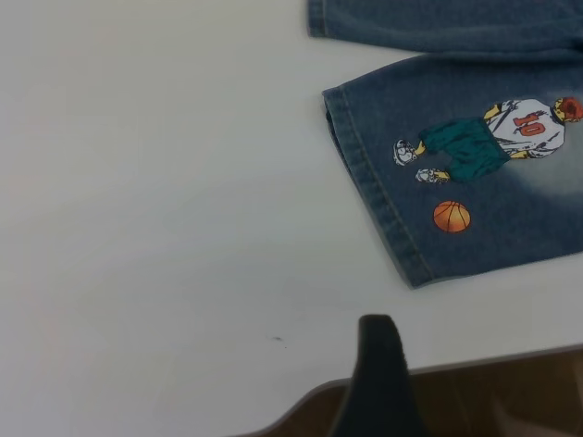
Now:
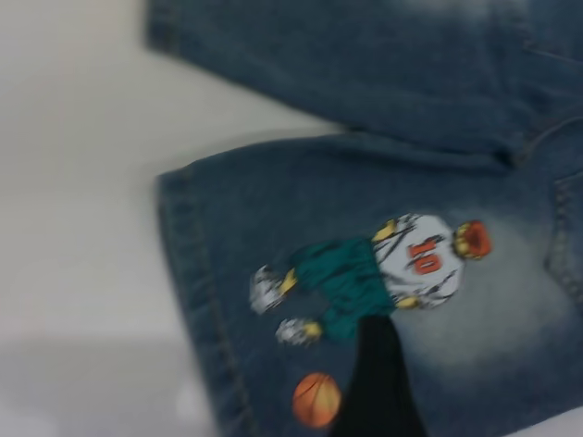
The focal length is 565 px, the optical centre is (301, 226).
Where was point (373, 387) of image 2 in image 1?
on the gripper
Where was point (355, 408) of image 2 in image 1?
on the gripper
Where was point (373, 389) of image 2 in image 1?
on the gripper
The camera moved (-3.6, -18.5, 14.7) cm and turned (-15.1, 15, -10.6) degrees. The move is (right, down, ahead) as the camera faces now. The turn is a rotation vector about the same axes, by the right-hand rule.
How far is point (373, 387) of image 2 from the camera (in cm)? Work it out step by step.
Same point in image 1: it moves with the camera, so can't triangulate
Depth ≈ 9.6 cm
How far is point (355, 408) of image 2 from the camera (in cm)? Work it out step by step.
Same point in image 1: it moves with the camera, so can't triangulate
Depth ≈ 9.1 cm
